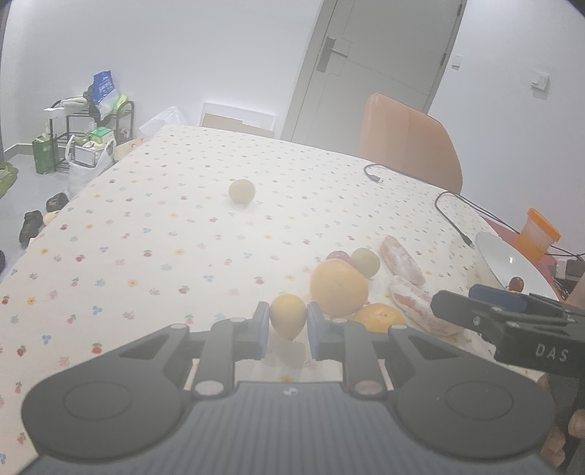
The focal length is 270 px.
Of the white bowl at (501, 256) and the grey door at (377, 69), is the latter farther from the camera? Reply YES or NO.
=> YES
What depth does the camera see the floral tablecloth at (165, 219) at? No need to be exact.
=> 23 centimetres
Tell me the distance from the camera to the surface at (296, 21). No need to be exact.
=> 118 centimetres
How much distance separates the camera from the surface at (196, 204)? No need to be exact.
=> 26 centimetres
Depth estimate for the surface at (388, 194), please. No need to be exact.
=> 43 centimetres
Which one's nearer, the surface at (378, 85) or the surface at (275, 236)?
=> the surface at (275, 236)
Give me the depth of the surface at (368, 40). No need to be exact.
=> 126 centimetres
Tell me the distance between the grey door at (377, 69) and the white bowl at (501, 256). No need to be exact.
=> 152 centimetres
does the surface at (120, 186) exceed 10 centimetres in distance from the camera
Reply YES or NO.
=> YES
